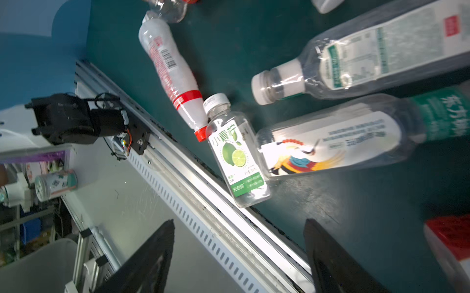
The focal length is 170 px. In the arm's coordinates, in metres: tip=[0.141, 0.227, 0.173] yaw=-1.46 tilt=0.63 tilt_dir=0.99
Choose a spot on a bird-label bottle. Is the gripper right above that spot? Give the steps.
Bird-label bottle: at (330, 141)
Going straight down, the gripper lands at: (279, 175)
Error right in the picture ~ 0.049 m
Error up in the picture ~ 0.039 m
Picture right, in the arm's axes = (cos(yaw), sin(yaw)) = (cos(-1.46), sin(-1.46)) = (0.111, -0.994)
Picture up, in the arm's axes = (-sin(yaw), cos(yaw)) = (0.994, 0.111)
Move = error right * picture right + error up * picture up = 0.049 * (0.111, -0.994) + 0.039 * (0.994, 0.111) = (0.044, -0.044) m
Goal = tip + move = (0.141, 0.227) + (0.044, -0.044) = (0.185, 0.183) m
Distance to move = sqrt(0.044**2 + (-0.044)**2) = 0.062 m
Lined up (within 0.02 m)? 0.062 >= 0.02, so no
